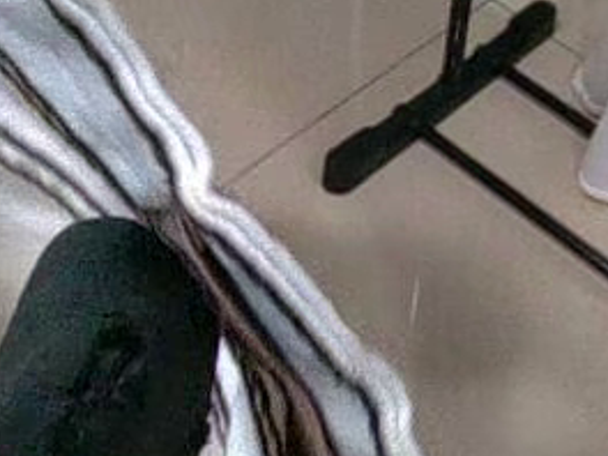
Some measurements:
Relative to point (180, 247), point (512, 127) is further back by 37 in.
The photo places point (517, 116) at a depth of 41 in.
Point (21, 406) lies at roughly 3 in from the camera.
Relative to the camera, point (572, 176) sits at a depth of 39 in.
Point (348, 139) has a depth from the camera of 39 in.
As far as I can tell, point (385, 77) is 42 in from the camera.
The distance from point (512, 127) to point (180, 247) is 39 in.
The segment joining point (348, 139) and point (385, 77) has a length of 5 in.
